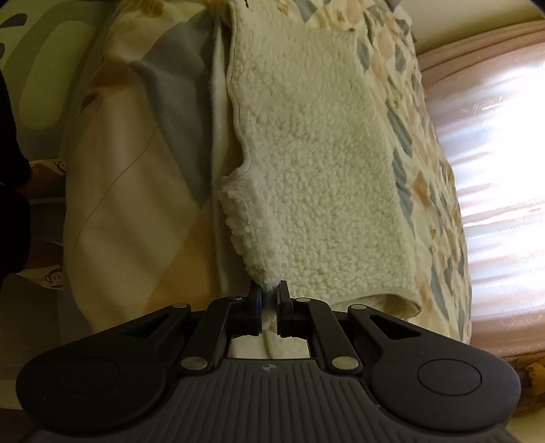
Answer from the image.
Does the quilt at 429,190 fall at a range of less than 1 meter from the camera?
yep

Along the viewing direction, how far away is the surface at 391,100? Give it in meters.
0.651 meters

I'd like the distance from the camera to the surface at 444,87. Give it in meters.
1.417 meters

which one closer to camera, the surface at 270,106 or the surface at 167,67?
the surface at 167,67

What is the distance between the camera and the pastel blanket at 136,190? Give it in meters.
0.144 meters

How far is the surface at 427,155 from where the picture was taken? Give it in meters.
0.829 meters

What is the depth value of the surface at 311,179? Give it in meters.
0.204 meters

Work out how far the surface at 346,178 is from the camera's viewpoint. Give it in meters.
0.231 meters

